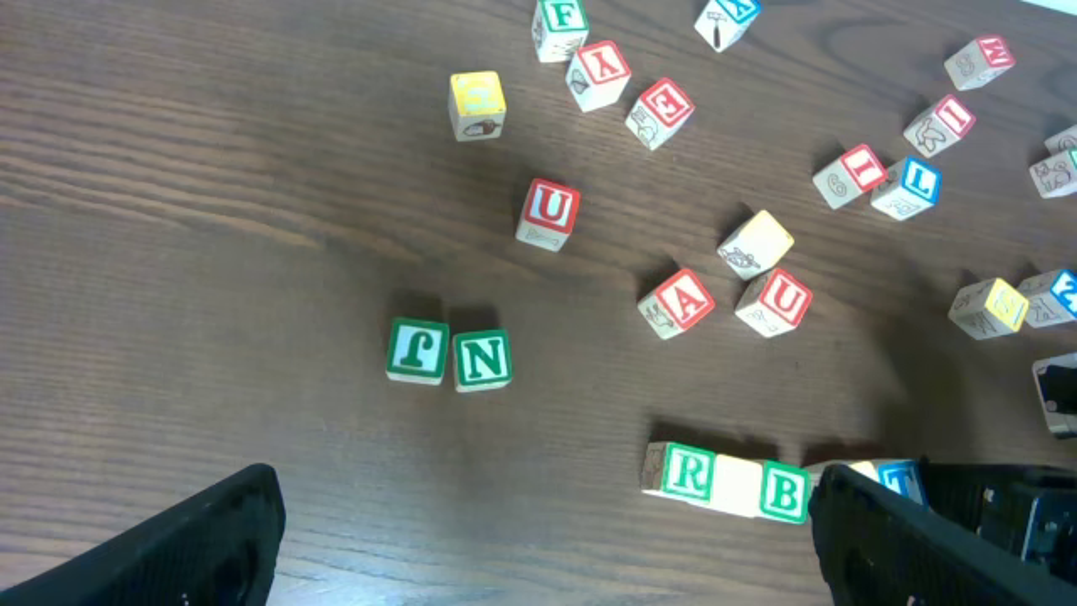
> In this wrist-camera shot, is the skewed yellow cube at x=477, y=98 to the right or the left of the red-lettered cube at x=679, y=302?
left
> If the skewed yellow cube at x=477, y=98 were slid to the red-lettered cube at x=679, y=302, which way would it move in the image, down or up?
down
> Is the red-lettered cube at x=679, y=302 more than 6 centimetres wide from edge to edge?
nope
